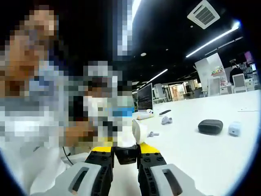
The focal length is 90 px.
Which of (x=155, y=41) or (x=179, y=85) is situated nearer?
(x=155, y=41)

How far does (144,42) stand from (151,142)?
2876 millimetres

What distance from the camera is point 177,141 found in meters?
0.195

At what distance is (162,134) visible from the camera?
27.7 centimetres

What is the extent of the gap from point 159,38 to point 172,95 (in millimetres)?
3581

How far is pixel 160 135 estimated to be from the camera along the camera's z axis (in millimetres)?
275

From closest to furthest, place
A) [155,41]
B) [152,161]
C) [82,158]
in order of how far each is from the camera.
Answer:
[152,161], [82,158], [155,41]

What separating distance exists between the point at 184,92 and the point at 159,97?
1686 mm

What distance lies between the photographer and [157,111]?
76.3cm

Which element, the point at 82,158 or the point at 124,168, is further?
the point at 82,158

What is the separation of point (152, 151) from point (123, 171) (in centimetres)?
11.6

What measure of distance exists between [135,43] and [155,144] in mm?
2842

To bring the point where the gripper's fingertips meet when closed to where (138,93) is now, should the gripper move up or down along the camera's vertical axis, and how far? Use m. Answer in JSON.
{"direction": "up", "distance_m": 0.168}

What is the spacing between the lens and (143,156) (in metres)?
0.071

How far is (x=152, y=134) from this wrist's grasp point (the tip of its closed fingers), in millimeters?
189

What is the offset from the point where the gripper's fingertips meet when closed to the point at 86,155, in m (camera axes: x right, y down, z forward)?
(-0.146, 0.118, 0.095)

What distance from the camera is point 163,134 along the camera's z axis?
0.276m

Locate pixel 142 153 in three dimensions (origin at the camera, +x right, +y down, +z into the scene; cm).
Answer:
(1.5, 5.1, 7.6)

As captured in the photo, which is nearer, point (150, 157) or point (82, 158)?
point (150, 157)

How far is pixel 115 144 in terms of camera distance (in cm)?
8.8

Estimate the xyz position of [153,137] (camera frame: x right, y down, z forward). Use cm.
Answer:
(9.3, 12.1, 27.8)

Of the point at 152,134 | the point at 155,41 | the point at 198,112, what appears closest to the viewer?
the point at 152,134

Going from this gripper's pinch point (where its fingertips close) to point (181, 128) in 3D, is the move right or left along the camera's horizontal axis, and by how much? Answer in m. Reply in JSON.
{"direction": "right", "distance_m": 0.196}

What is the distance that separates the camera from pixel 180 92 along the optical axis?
15.073ft

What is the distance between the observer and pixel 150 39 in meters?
2.062

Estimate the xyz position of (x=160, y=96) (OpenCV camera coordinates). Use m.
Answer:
(2.035, -0.380, 4.910)

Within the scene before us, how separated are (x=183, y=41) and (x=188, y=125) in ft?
10.930
